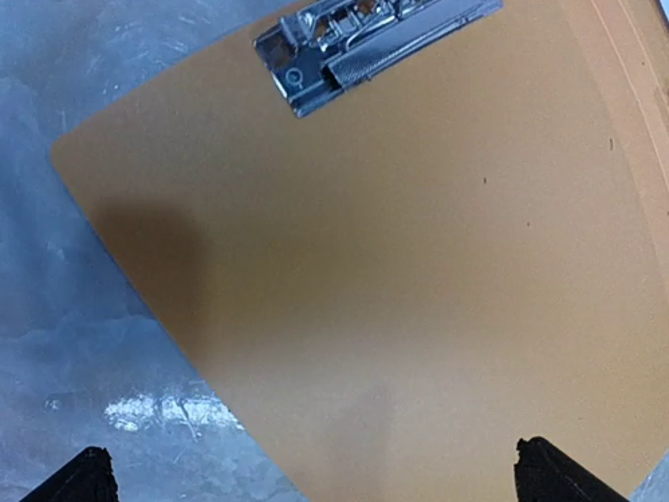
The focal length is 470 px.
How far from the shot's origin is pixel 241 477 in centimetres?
15.0

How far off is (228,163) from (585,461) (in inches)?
9.30

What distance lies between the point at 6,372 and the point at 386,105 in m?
0.149

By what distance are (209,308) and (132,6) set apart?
95mm

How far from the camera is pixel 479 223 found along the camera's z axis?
171 millimetres

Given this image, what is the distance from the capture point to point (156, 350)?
0.134m

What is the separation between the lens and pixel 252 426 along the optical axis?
149 millimetres

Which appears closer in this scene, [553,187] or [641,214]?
[553,187]

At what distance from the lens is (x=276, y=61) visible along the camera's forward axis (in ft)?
0.450

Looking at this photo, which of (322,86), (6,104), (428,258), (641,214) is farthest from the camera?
(641,214)

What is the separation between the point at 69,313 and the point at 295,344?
0.234ft

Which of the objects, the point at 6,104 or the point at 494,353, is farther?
the point at 494,353

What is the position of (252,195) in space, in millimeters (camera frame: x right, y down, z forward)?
(-24, -17, 140)

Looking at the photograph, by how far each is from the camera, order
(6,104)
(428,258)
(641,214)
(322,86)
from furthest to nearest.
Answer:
(641,214), (428,258), (322,86), (6,104)

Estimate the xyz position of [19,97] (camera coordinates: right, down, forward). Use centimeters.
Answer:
(-9.0, -4.4, 10.9)

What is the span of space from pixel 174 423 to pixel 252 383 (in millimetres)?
29

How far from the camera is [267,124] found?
13.9 centimetres

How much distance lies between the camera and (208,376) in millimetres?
142

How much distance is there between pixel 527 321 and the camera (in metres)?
0.184

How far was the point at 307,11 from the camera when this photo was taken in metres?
0.137

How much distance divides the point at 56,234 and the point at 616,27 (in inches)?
10.11

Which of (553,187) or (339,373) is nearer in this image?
(339,373)

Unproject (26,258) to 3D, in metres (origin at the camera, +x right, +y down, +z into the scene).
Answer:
(-0.088, 0.003, 0.116)
